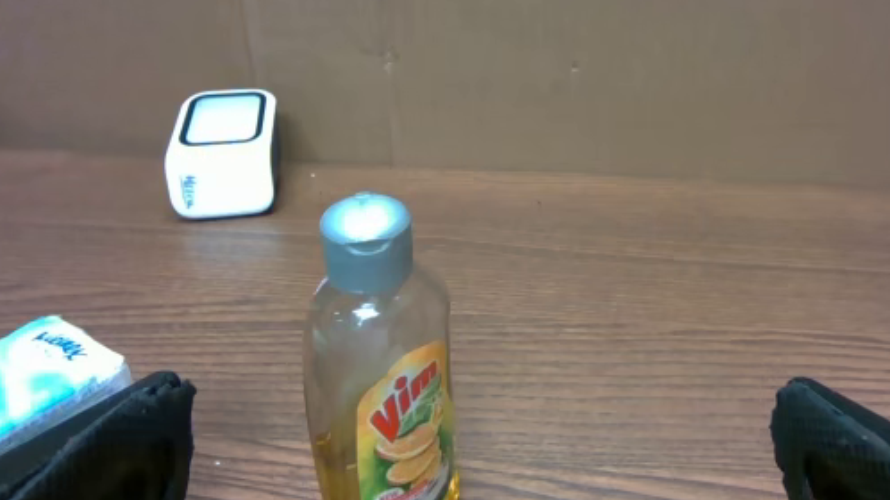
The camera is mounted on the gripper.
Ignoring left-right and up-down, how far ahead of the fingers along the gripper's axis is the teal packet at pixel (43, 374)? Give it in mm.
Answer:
Approx. 83 mm.
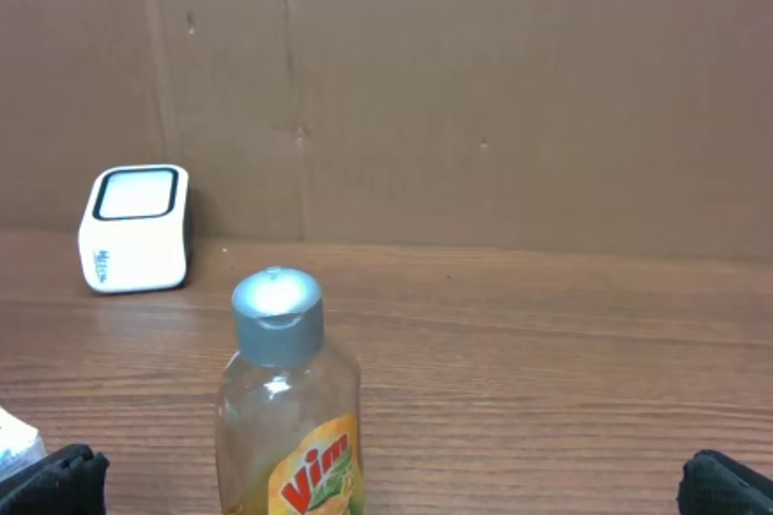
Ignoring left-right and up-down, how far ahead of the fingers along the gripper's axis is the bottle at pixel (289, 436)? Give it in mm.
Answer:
Approx. 90 mm.
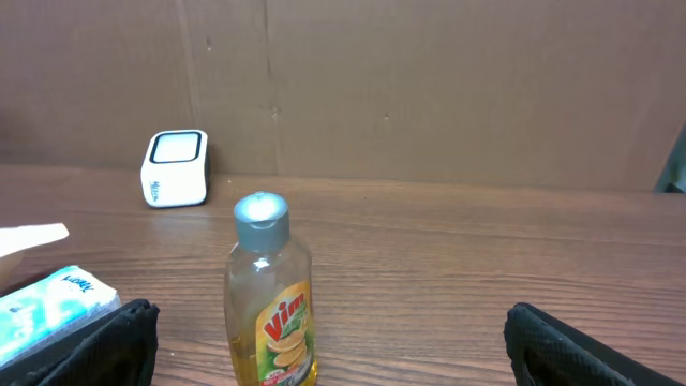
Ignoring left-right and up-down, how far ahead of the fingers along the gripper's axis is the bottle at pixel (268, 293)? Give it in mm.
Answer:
Approx. 89 mm.
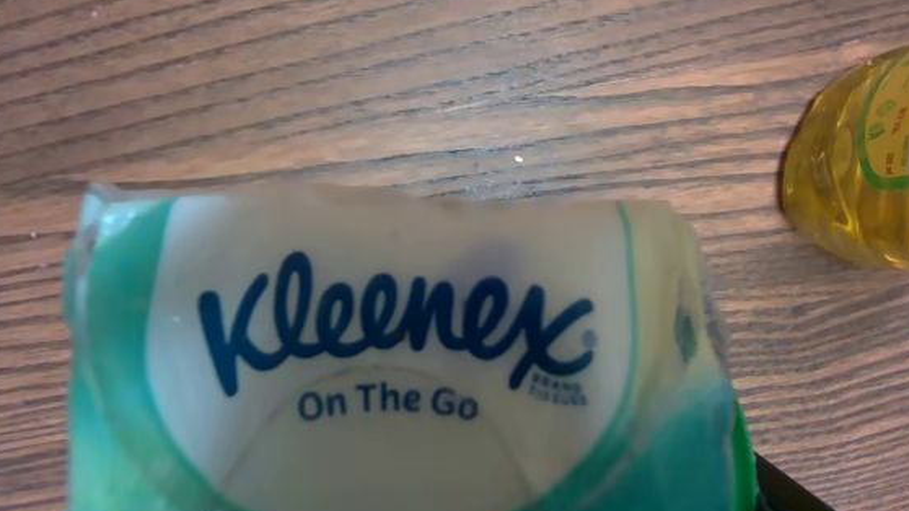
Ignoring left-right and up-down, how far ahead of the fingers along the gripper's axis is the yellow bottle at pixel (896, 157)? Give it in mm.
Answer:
Approx. 41 mm.
